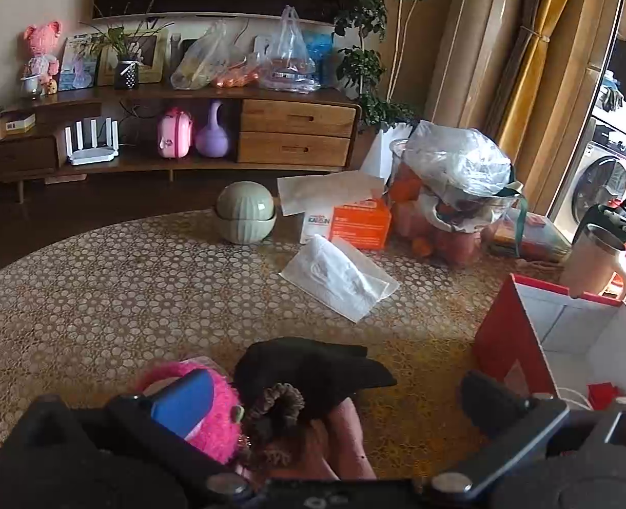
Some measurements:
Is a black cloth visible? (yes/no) Yes.
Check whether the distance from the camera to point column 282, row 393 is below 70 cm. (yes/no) Yes.
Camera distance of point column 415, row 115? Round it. Looks like 178 cm.
